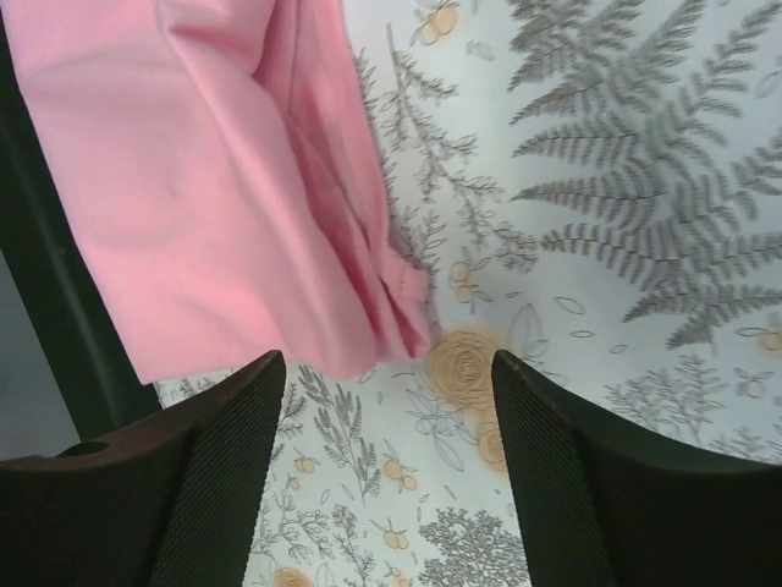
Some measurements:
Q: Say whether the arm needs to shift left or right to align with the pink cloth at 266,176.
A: Left
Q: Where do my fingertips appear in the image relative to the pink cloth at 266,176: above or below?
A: Below
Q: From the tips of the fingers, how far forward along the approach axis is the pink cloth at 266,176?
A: Approx. 7.0 centimeters
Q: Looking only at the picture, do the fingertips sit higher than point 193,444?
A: Yes
